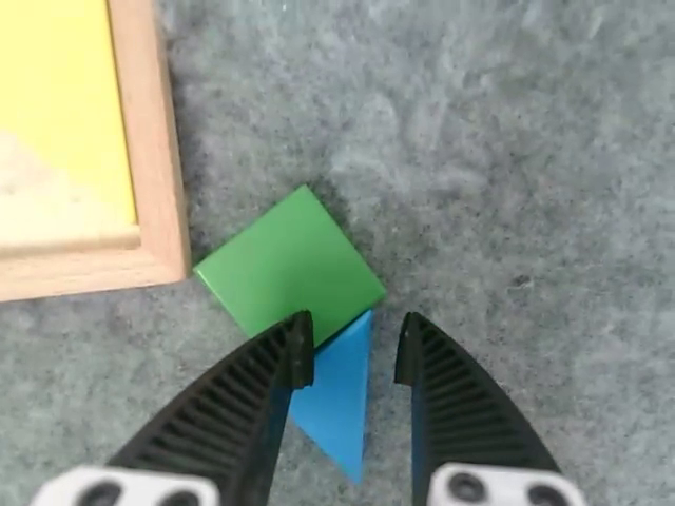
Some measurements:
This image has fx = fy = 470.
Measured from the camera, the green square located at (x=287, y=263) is 12 cm away.
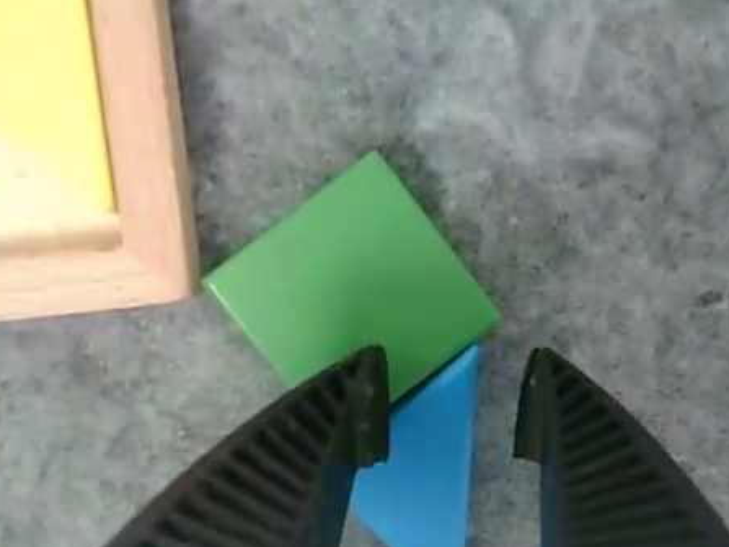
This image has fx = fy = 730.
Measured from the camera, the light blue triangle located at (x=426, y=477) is 13 cm away.
